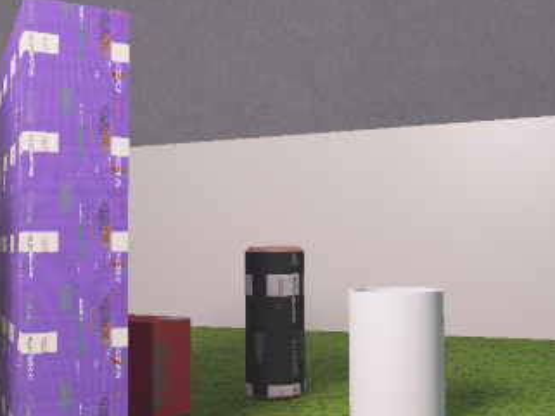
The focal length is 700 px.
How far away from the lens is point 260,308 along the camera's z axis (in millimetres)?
606

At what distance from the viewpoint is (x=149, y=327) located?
0.539 metres

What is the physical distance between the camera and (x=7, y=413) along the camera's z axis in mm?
463

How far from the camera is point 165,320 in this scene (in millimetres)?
554

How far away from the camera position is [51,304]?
0.395m

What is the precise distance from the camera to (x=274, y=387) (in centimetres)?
59.9

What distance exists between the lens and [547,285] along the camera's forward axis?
3.131 feet
